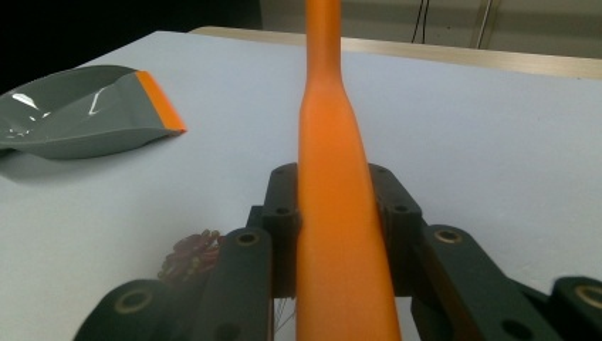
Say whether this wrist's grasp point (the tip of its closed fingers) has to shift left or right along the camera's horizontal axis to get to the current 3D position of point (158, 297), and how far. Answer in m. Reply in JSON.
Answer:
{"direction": "left", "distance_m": 0.035}

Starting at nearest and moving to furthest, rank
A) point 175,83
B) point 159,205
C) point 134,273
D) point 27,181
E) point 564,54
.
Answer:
1. point 134,273
2. point 159,205
3. point 27,181
4. point 175,83
5. point 564,54

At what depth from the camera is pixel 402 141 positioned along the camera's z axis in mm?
236

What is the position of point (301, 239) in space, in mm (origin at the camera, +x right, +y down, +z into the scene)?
(0, 18, 80)

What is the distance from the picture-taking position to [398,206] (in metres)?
0.079

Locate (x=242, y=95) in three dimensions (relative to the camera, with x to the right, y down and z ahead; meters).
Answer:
(-0.061, -0.077, 0.323)

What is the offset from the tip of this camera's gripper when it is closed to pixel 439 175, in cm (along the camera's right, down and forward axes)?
(8.4, -0.3, 9.2)

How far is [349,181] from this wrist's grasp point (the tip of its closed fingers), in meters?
0.023

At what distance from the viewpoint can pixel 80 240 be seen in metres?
0.196

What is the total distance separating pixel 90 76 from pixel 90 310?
1.057 ft

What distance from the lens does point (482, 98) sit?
269 millimetres

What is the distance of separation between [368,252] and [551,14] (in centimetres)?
143.1

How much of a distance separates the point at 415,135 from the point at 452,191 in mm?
61

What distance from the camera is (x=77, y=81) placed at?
0.373 metres

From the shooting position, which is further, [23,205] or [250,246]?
[23,205]

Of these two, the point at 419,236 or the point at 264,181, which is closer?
the point at 419,236

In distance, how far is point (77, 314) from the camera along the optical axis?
158 millimetres

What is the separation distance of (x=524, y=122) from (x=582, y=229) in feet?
0.336

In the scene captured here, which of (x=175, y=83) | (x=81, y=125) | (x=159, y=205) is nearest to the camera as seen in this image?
(x=159, y=205)

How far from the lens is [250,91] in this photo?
329 mm

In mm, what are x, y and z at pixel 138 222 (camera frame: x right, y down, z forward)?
(-107, 35, 203)

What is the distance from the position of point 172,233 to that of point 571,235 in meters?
0.225

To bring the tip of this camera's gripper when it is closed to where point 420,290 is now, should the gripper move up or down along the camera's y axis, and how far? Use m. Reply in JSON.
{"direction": "down", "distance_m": 0.021}

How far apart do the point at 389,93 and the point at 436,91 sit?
0.139 feet

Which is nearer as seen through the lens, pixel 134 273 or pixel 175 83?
pixel 134 273

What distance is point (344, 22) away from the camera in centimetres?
138.5

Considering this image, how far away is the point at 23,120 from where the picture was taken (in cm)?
31.7
